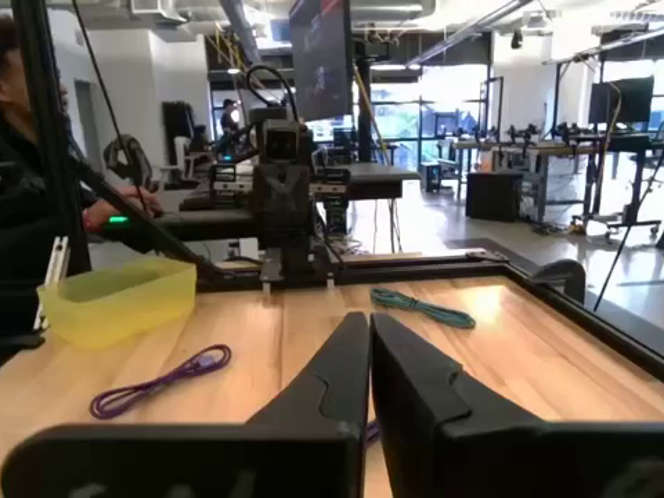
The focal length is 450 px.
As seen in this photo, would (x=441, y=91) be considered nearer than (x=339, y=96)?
No

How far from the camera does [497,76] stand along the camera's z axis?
5507mm

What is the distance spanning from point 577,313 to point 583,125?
560.8 cm

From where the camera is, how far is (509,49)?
5.484 meters

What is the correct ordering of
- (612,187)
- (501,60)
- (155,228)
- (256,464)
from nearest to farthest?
(256,464) < (155,228) < (612,187) < (501,60)

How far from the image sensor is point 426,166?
5.712 meters

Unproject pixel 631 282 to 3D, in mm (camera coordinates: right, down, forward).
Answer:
(2197, 250, 3244)

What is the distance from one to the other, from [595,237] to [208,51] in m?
4.808

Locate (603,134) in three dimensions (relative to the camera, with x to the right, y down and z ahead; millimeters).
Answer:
(2656, -1113, 4332)

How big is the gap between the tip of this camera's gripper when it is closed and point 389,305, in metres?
0.571

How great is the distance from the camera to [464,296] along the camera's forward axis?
70.0cm

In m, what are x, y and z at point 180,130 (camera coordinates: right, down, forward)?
(-1.814, -1.414, 5.325)

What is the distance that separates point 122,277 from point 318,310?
310 mm

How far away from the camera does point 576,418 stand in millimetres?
405

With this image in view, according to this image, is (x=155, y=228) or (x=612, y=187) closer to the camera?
(x=155, y=228)

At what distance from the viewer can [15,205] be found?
74.4 cm

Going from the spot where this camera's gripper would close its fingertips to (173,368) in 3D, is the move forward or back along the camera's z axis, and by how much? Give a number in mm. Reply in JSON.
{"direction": "forward", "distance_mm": 402}

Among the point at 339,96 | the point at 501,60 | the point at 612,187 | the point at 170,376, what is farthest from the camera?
the point at 501,60

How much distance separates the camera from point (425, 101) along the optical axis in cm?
555.6

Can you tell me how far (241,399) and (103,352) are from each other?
22.2cm

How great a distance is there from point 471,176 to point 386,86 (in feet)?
5.056

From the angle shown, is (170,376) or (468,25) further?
(468,25)

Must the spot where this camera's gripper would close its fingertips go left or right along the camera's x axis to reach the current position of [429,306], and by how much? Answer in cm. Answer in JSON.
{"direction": "right", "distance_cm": 13.1}

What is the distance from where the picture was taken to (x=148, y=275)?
71.1 cm

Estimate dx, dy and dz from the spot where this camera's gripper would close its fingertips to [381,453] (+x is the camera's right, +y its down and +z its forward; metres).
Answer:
(0.030, 0.149, 0.256)

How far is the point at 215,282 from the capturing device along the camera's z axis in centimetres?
75.9

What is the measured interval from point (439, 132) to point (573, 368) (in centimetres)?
554.3
